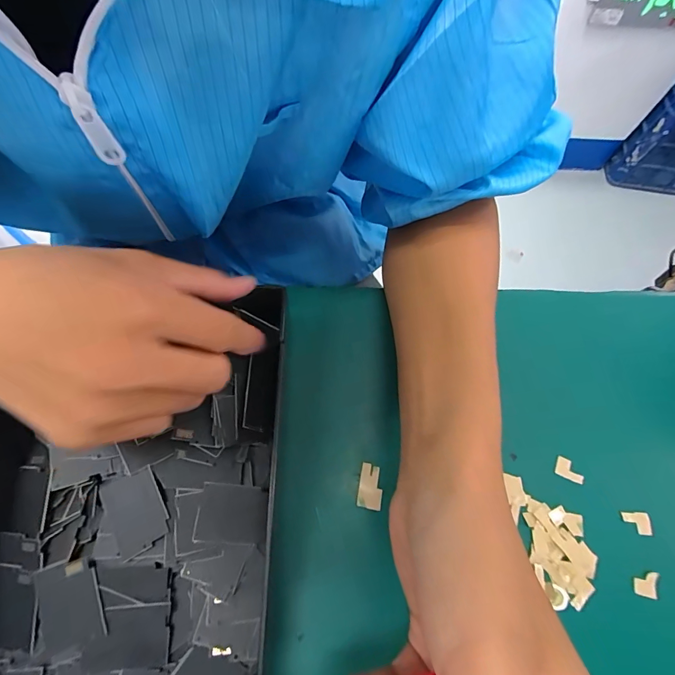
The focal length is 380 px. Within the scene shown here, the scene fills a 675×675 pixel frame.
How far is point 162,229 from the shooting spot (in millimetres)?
237

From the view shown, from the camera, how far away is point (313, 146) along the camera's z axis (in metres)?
0.24

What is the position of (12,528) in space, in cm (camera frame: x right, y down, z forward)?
(-18.2, 10.7, 21.4)

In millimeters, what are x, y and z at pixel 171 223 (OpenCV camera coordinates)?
(-101, -69, 232)

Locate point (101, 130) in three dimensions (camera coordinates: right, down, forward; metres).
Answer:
(-0.096, -0.084, 0.155)

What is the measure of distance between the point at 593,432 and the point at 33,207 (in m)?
0.83

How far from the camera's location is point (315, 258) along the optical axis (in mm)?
370

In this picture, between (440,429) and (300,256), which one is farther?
(300,256)

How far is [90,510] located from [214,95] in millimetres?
235

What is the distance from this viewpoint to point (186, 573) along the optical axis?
20.8 cm

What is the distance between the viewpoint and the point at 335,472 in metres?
0.26

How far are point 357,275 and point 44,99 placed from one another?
0.947 ft

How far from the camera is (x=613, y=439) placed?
0.64 metres

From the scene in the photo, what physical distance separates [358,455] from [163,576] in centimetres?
13.1

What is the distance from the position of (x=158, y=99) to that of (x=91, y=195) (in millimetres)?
72

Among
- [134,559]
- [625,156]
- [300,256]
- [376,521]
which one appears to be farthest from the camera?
[625,156]

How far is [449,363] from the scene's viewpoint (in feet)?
0.68

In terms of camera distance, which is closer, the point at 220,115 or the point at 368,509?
the point at 220,115

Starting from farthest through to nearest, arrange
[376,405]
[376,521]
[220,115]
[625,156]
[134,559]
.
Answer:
[625,156], [376,405], [376,521], [134,559], [220,115]

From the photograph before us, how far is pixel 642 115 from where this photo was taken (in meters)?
1.19

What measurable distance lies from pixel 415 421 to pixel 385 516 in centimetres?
8.4

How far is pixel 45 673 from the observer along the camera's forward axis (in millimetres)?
197
